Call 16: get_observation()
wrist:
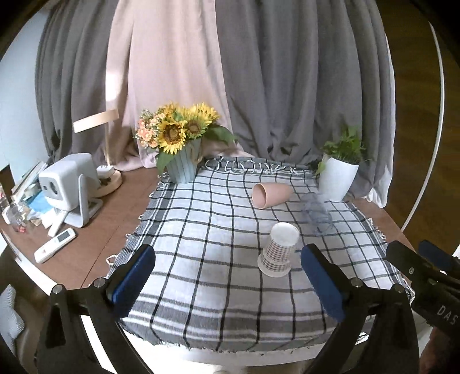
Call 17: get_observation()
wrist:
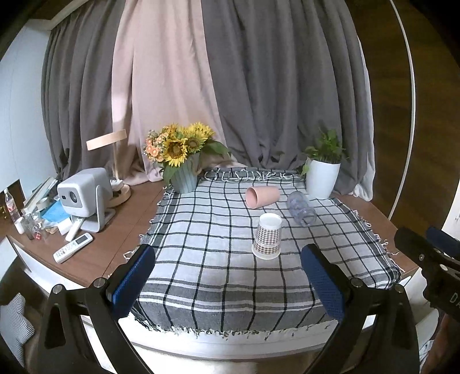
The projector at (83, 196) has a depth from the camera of 39.1 cm.
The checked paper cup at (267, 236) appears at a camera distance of 37.0 cm.
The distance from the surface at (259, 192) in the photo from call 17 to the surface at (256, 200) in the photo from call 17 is 3.6 cm.
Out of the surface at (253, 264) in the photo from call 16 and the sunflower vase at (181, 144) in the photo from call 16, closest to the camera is the surface at (253, 264) in the photo from call 16.
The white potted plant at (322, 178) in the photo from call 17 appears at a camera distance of 59.9 cm.
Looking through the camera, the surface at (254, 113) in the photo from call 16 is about 59.3 cm away.
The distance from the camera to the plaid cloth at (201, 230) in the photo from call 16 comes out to 41.5 cm.
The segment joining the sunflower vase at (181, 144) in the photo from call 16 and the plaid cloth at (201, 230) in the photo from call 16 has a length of 22.9 cm.
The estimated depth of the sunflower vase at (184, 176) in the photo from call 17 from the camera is 65.8 cm.
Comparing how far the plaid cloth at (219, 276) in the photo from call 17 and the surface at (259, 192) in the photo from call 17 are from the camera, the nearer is the plaid cloth at (219, 276) in the photo from call 17.
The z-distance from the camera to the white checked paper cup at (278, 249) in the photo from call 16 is 28.6 cm.
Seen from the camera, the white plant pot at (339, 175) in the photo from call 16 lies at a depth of 49.9 cm.
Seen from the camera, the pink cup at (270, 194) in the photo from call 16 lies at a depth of 47.2 cm.
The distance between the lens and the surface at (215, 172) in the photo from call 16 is 69.0 cm.
